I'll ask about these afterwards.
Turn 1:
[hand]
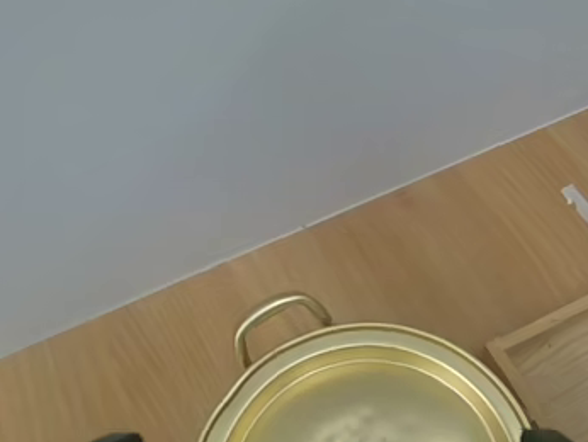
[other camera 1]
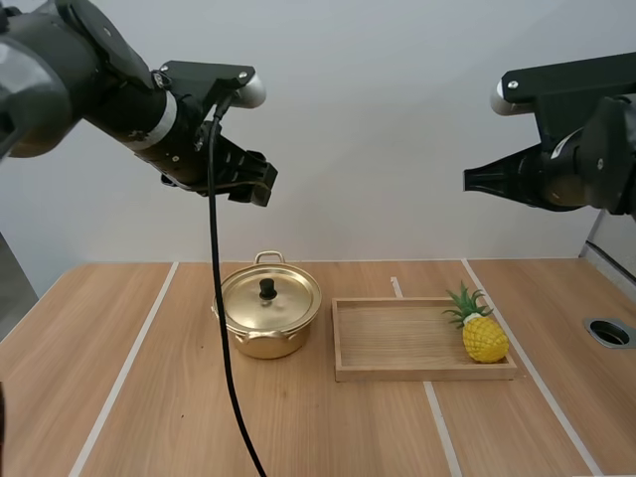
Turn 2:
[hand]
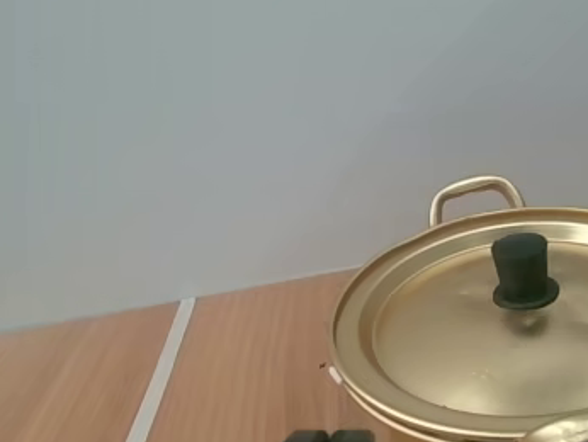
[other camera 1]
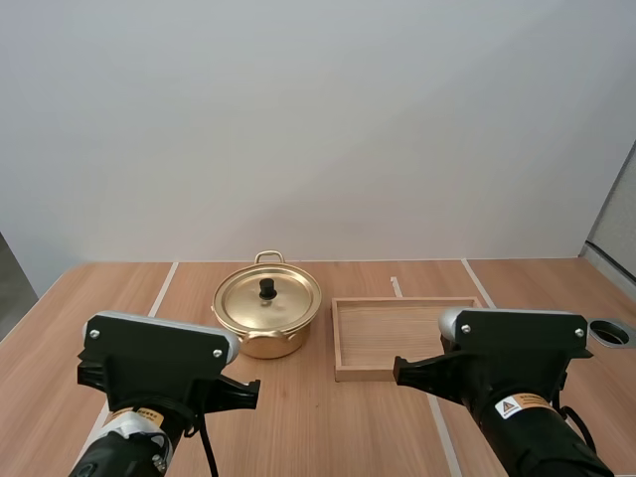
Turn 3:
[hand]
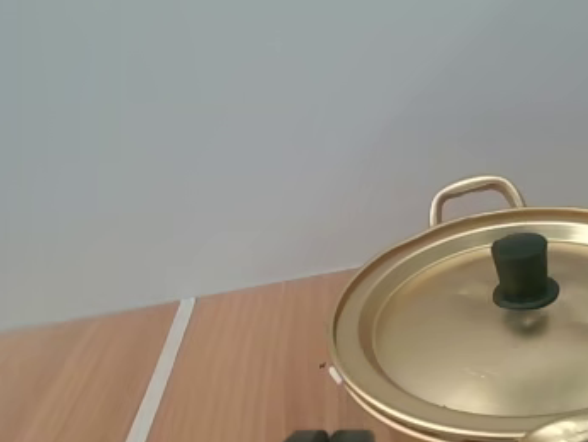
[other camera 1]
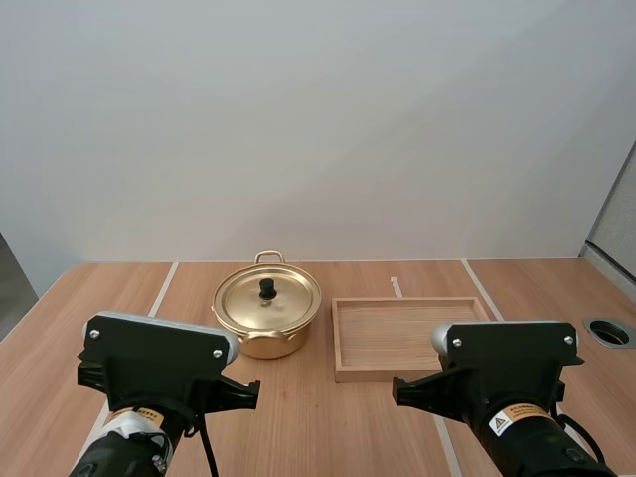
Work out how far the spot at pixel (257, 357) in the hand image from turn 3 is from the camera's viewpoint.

around 41.5 centimetres

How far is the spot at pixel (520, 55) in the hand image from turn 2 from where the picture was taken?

around 41.9 centimetres

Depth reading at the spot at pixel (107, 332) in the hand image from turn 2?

around 49.6 centimetres

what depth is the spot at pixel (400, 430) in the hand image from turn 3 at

around 22.5 centimetres

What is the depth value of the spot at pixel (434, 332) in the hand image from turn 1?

around 42.5 centimetres

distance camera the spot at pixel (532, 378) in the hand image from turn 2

around 22.5 centimetres

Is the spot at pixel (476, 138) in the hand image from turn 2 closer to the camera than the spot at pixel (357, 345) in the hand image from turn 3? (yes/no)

no

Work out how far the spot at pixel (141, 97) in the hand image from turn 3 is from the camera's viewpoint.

around 44.9 centimetres

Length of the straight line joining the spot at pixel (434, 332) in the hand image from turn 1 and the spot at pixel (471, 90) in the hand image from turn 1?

around 16.4 centimetres

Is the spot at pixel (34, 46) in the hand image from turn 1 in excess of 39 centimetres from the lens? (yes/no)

no

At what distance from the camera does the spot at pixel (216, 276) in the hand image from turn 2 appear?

around 50.5 centimetres

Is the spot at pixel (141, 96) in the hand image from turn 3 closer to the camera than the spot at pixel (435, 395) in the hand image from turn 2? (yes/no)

no

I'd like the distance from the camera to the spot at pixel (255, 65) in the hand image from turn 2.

around 43.5 centimetres

